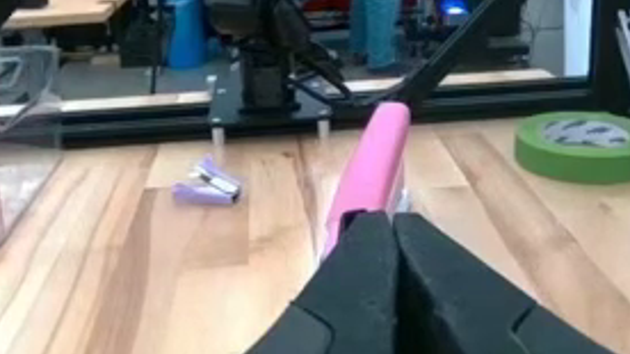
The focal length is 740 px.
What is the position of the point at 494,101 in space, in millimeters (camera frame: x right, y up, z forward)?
(192, 81, 786)

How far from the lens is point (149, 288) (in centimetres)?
49.4

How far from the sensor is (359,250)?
3.59 inches

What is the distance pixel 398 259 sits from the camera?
0.295 ft

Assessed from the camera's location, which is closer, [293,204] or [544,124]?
[293,204]

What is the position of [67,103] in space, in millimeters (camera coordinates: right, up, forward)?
(-288, 86, 862)

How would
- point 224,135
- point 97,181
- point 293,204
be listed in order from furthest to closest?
point 224,135
point 97,181
point 293,204

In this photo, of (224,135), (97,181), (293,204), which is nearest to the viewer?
(293,204)

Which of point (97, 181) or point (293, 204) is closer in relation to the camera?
point (293, 204)

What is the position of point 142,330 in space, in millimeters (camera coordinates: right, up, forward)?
(-103, -91, 452)

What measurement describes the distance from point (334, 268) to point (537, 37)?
489.8 cm

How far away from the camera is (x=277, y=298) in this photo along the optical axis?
476 millimetres

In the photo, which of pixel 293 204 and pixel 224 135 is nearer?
pixel 293 204

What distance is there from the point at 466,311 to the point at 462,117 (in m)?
0.727

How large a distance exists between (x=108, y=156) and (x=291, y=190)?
0.212 metres

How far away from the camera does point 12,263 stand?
21.21 inches

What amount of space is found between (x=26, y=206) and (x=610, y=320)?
0.463 meters

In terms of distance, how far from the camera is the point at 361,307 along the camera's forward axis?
2.97 inches

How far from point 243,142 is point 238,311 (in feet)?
1.011

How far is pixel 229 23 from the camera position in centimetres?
72.1

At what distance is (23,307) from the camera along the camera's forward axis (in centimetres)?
48.1

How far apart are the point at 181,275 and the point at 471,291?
445mm

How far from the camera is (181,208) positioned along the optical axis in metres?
0.608
